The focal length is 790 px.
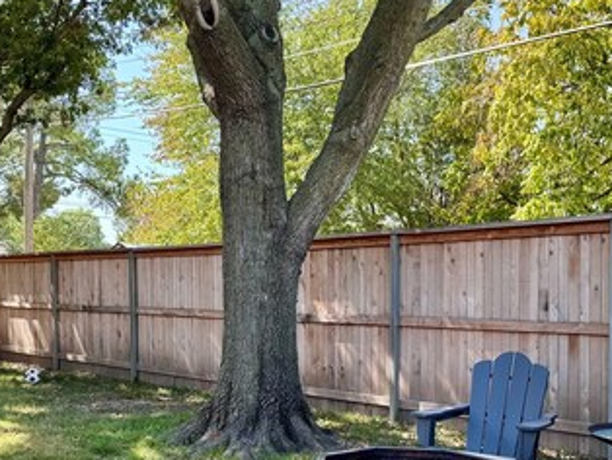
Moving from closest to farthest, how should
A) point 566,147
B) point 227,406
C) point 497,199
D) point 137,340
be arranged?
point 227,406 → point 137,340 → point 566,147 → point 497,199

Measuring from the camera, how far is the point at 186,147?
19.5 metres

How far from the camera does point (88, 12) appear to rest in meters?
10.8

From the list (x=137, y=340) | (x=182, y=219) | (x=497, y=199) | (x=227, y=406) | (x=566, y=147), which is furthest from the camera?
(x=182, y=219)

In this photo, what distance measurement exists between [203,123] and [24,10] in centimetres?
933

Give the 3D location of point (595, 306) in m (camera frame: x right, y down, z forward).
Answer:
(1.96, 0.54, 5.50)

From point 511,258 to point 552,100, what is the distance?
25.8 ft

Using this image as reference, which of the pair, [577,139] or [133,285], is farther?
[577,139]

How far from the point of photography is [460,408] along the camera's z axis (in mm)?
4573

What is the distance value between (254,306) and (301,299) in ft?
7.02

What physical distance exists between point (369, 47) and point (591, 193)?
854 centimetres

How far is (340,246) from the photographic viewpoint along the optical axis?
7375 millimetres

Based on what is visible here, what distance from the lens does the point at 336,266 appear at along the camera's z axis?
7355 millimetres

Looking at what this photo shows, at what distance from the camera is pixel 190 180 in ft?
63.5

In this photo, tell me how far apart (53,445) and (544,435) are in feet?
11.9

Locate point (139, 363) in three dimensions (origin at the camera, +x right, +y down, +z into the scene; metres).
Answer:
(-2.01, 1.60, 9.27)

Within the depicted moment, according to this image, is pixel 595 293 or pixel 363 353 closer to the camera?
pixel 595 293

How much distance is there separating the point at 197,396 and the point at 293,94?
11137mm

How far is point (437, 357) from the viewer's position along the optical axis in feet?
21.4

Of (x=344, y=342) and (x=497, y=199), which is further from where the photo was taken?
(x=497, y=199)

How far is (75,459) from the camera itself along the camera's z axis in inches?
204

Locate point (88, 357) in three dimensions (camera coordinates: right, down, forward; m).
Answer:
(-2.83, 1.66, 10.01)

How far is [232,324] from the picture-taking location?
555cm
